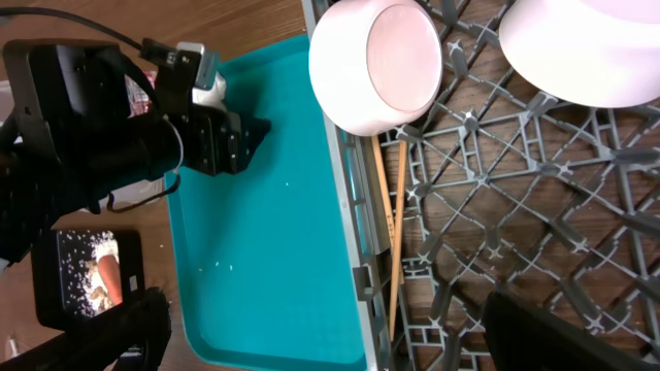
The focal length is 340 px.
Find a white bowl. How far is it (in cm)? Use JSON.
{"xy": [374, 47], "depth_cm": 24.1}
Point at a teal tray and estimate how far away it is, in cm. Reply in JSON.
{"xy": [266, 292], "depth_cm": 44.5}
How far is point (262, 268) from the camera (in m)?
0.45
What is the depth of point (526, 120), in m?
0.30
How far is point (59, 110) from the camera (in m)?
0.24
